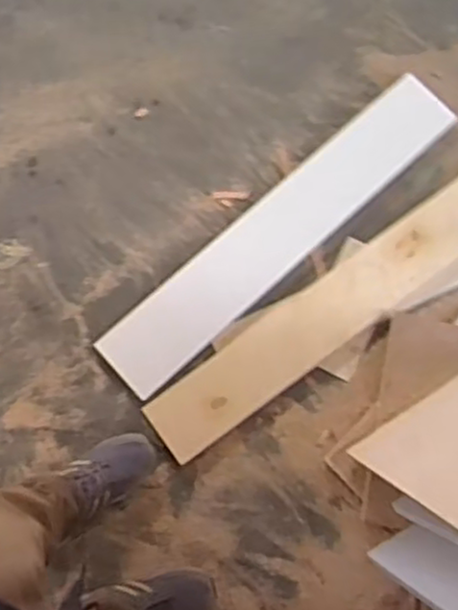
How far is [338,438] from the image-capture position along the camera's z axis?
1.43 metres

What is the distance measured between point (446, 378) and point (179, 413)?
0.53 m

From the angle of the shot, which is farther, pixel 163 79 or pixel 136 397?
pixel 163 79

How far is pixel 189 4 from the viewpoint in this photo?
1.57 m

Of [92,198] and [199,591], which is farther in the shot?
[92,198]

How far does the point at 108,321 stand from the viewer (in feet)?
4.66

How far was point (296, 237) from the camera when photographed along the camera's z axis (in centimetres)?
148.5

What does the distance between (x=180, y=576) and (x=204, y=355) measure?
1.329ft

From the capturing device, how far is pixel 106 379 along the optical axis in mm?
1398

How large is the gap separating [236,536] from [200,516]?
77 millimetres

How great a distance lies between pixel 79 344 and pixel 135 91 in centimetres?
56.0

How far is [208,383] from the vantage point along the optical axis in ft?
4.66

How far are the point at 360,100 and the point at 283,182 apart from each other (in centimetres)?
25.5

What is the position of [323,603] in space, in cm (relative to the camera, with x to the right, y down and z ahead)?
(17.3, 55.1, 137.5)

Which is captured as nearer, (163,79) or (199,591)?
(199,591)

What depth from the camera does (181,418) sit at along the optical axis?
1.40 m

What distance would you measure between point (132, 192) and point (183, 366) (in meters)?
0.37

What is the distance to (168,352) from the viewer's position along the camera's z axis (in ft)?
4.67

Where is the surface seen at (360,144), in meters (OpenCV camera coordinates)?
(0.277, -0.338, 1.529)

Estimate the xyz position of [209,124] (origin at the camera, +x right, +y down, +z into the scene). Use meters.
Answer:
(-0.041, -0.384, 1.534)

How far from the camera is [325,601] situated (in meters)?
1.38
